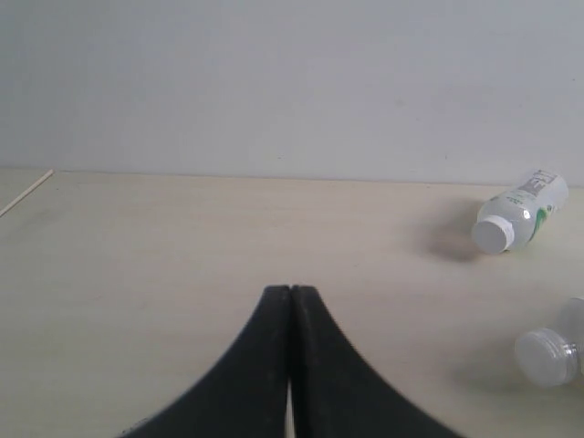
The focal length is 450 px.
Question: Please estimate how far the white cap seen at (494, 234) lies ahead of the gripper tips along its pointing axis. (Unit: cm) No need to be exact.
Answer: Close to 34 cm.

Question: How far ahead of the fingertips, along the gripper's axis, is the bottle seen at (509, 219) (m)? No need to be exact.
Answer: About 0.36 m along the axis.

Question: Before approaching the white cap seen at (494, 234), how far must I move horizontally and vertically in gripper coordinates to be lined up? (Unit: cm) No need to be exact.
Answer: Move 22 cm right and 14 cm down.

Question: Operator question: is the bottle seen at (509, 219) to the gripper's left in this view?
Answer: no

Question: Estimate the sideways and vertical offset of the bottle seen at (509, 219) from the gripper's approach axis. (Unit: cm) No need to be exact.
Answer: Move the gripper 24 cm right and 12 cm down.

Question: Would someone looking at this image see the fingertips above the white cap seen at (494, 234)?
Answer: No.

